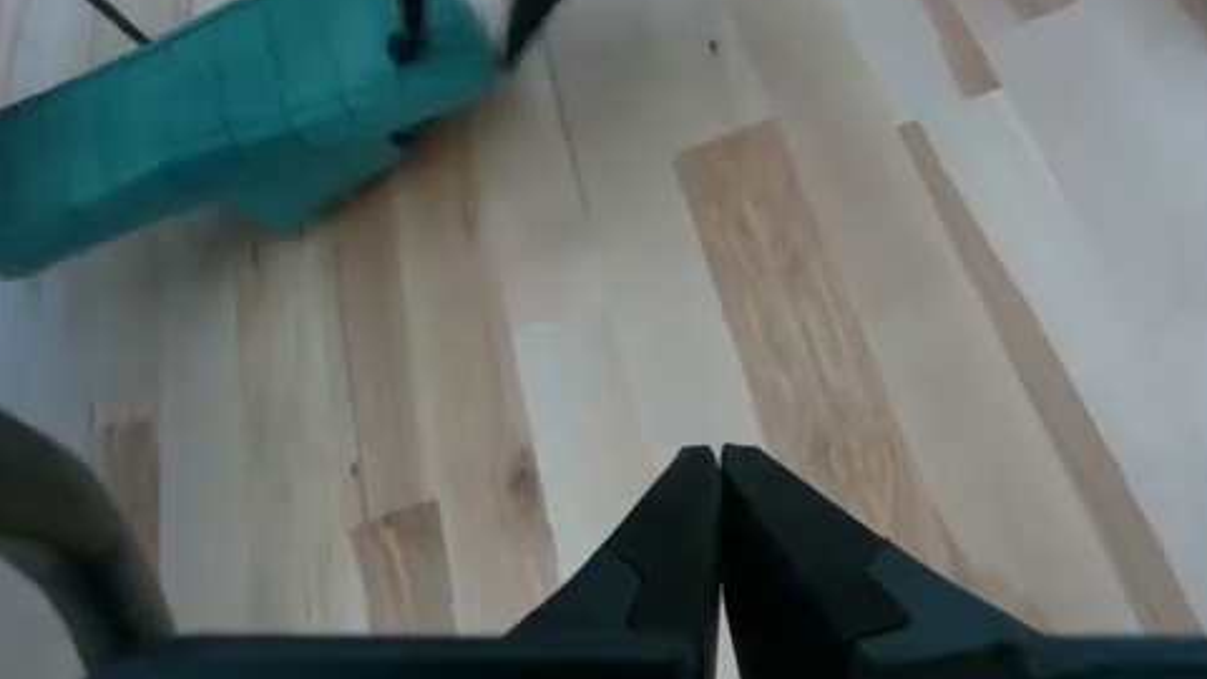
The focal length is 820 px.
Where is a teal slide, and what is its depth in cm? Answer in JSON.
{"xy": [247, 119], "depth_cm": 34.3}
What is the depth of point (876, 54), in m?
0.348
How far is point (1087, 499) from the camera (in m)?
0.264
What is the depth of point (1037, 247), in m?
0.299
